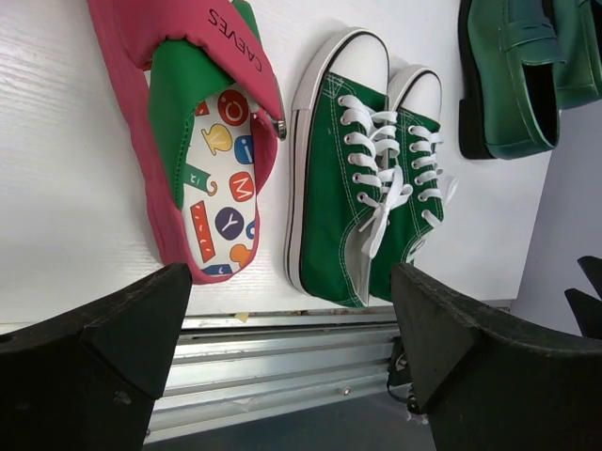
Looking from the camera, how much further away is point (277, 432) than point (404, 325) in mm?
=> About 270 millimeters further away.
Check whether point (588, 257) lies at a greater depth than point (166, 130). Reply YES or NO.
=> YES
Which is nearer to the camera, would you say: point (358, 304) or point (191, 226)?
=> Looks like point (191, 226).
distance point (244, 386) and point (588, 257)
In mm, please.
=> Somewhere around 370 millimeters.
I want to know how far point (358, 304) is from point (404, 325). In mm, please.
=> My estimate is 204 millimeters.
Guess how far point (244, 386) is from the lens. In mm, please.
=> I'd estimate 367 millimeters.
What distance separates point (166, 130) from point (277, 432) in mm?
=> approx 344 millimeters
